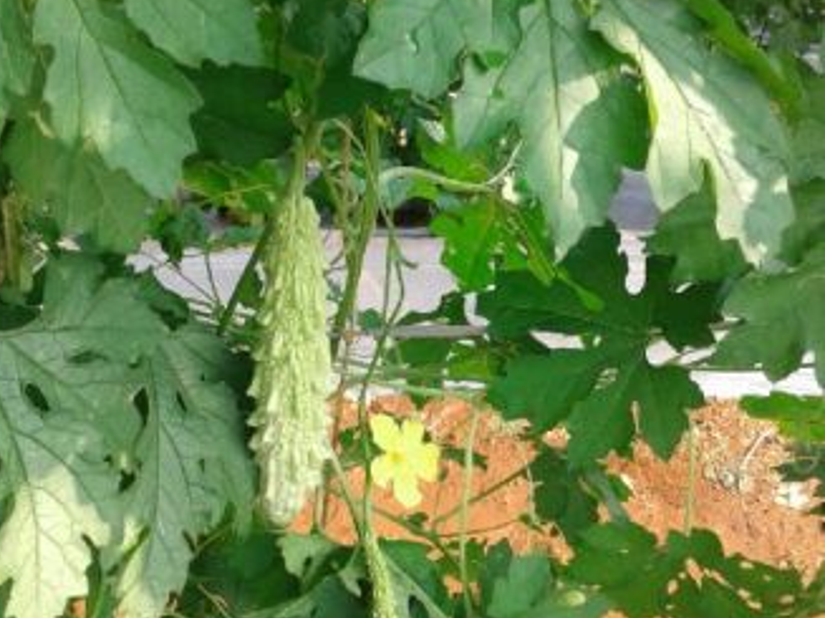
Please tell me the depth of the bitter gourd at (291, 361) as seen from the camera. Tell me briefly. Answer: I'd say 0.992 metres.
Given 0.5 metres, is the green leaf at (558, 36) nearer the camera than that? (Y/N) Answer: N
Could you check which is nearer to the camera, the surface at (140, 117) or the surface at (629, 419)? Tell me briefly. Answer: The surface at (140, 117), by the look of it.
Estimate depth: the surface at (253, 145). Tell me briefly. Answer: Maybe 1.022 metres.
The bitter gourd at (291, 361) is how far from the green leaf at (558, 36)? Tell me briefly. Answer: They're about 0.177 metres apart.
If I'm looking through this camera, how far away is the surface at (6, 64)? Tell me briefly. Answer: I'd say 0.903 metres.
